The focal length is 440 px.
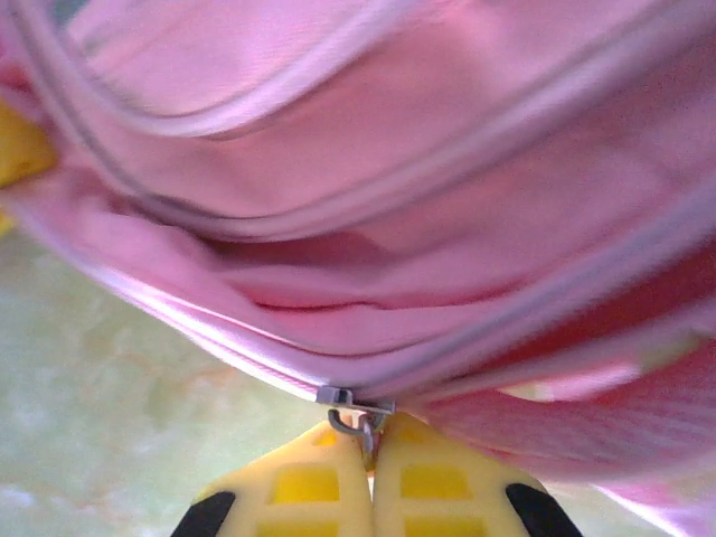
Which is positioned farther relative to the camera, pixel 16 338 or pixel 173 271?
pixel 16 338

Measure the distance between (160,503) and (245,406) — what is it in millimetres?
49

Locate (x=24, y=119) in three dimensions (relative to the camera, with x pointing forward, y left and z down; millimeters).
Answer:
(139, 109, -48)

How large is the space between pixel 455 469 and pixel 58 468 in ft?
0.57

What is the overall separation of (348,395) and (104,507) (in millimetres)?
141

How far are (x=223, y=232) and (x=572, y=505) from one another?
0.13m

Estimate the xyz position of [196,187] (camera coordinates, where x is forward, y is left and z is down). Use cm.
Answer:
(11.8, 4.5, -2.2)

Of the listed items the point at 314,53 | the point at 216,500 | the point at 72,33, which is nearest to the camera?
the point at 216,500

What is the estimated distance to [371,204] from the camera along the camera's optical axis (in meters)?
0.10

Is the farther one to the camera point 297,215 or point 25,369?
point 25,369

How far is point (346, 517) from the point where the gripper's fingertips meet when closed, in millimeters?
36

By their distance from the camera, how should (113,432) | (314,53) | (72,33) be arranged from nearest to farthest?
(314,53) → (72,33) → (113,432)

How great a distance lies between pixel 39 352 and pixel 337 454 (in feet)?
0.56

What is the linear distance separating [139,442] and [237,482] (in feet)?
0.40

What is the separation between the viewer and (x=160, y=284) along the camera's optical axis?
0.356ft

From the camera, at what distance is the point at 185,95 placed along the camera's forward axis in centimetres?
11.0

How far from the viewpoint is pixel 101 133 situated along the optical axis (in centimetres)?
12.6

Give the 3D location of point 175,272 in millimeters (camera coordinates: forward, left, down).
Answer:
(109, 47, 1)

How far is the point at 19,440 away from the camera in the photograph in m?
0.18

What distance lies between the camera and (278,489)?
0.217 ft

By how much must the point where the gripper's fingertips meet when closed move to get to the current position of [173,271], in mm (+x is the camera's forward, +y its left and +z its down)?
(16, 49, -36)

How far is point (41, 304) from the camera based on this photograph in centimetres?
18.5

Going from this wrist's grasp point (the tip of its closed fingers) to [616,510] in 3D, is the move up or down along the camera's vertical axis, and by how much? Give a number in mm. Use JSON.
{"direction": "down", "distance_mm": 34}

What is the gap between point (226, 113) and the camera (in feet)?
0.35

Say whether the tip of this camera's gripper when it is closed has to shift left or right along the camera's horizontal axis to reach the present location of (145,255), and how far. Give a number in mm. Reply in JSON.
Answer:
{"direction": "left", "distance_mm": 57}

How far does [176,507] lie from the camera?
157mm

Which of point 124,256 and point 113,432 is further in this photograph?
point 113,432
